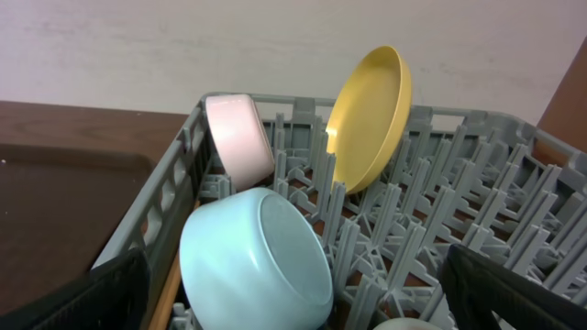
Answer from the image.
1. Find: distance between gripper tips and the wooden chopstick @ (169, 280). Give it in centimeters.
About 20.2 cm.
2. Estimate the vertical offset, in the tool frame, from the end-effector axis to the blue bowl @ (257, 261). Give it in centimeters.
4.7 cm down.
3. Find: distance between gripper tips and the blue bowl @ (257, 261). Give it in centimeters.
About 7.5 cm.
